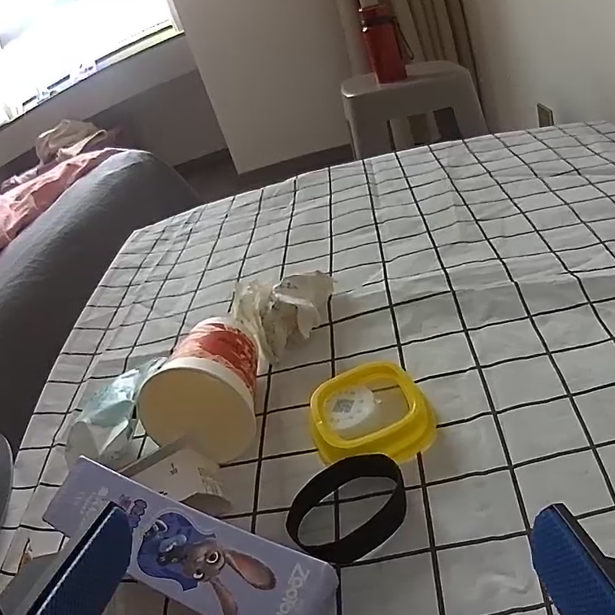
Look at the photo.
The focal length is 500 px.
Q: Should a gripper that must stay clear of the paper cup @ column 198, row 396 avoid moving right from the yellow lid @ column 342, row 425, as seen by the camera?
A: no
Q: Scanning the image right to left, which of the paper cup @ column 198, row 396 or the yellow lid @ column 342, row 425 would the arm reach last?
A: the paper cup
